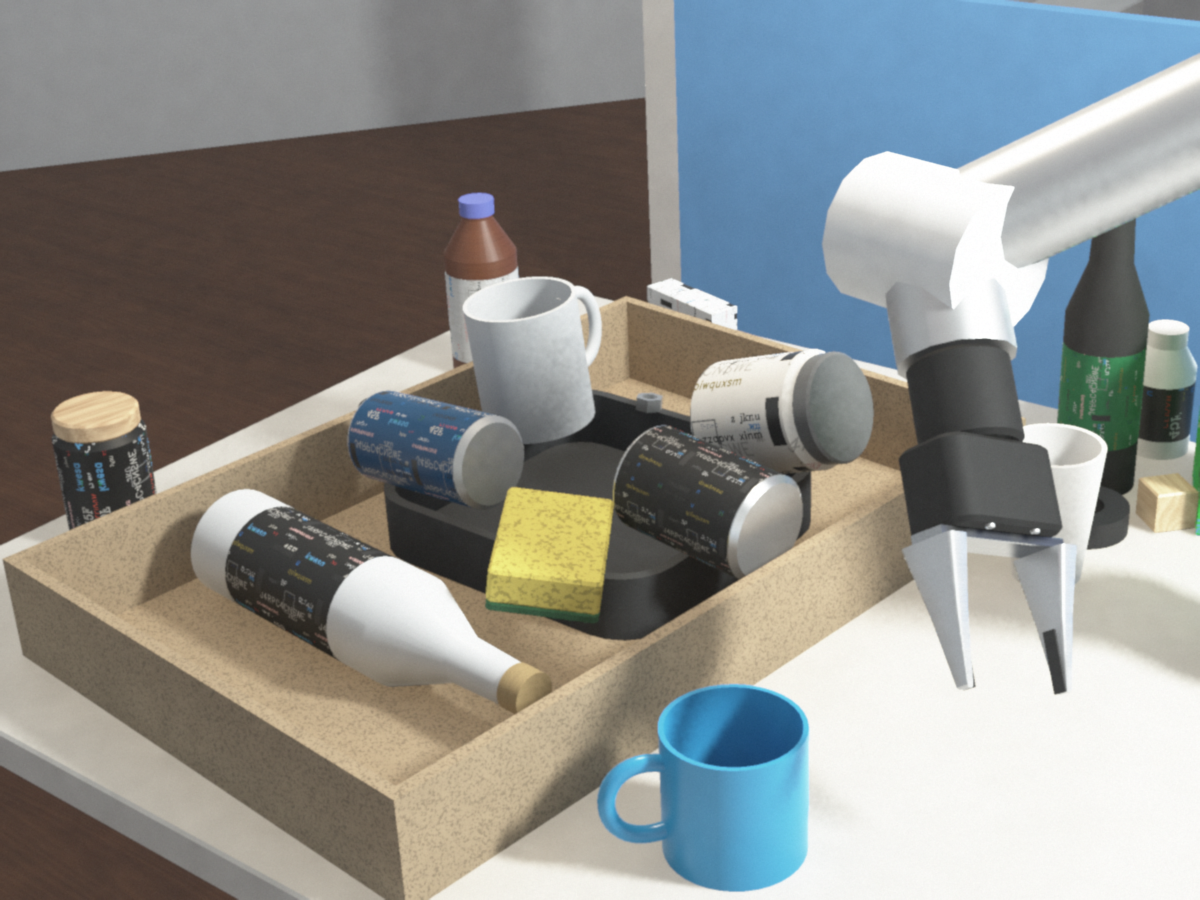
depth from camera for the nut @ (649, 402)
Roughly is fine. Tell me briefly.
That's 1.4 meters.

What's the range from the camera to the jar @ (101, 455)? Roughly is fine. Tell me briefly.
Roughly 1.3 meters from the viewpoint.

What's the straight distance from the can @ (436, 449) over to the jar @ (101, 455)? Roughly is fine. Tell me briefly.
Close to 0.3 meters.

